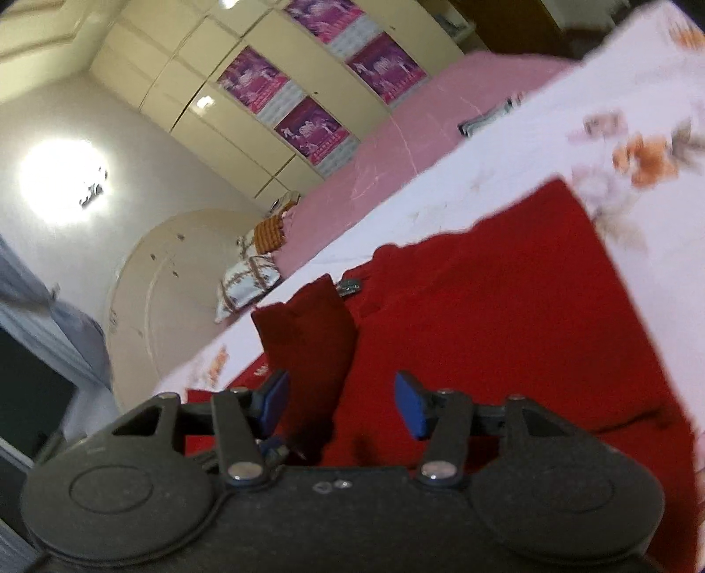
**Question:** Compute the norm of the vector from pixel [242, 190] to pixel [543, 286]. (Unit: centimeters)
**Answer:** 277.4 centimeters

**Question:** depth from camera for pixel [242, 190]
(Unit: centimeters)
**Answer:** 257.4 centimeters

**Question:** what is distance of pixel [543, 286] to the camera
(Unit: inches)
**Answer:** 6.2 inches

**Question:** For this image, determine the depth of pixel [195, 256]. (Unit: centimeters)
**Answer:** 181.4 centimeters

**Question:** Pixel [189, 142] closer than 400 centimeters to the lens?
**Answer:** Yes

